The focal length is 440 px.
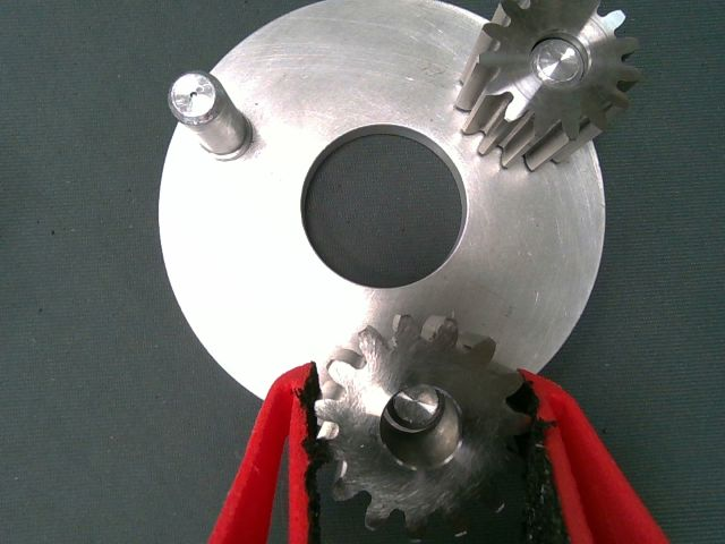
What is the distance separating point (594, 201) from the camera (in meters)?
0.131

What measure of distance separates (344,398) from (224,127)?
7.8 centimetres

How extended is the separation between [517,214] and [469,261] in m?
0.020

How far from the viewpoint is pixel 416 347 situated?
0.081 meters

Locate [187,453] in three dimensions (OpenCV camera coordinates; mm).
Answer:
(-55, 53, 131)

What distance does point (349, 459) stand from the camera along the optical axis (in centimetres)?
7.9

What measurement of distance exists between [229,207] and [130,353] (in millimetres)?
54

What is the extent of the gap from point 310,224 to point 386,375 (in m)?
0.068

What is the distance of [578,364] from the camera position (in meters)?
0.135

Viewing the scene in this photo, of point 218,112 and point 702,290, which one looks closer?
point 218,112

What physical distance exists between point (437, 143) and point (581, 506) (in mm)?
100

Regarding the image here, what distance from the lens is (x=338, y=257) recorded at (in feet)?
0.445

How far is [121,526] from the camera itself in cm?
13.0

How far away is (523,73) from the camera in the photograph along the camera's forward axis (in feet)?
0.345

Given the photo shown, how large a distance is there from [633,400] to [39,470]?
0.182 metres

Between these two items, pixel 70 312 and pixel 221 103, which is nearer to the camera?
pixel 221 103

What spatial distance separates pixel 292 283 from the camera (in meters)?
0.128

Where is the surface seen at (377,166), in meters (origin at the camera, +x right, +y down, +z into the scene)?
(0.002, -0.035, 0.138)

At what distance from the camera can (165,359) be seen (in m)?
0.133

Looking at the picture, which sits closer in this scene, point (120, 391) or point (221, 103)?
point (221, 103)

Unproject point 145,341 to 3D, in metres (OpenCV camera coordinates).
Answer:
(-0.068, 0.020, 0.133)
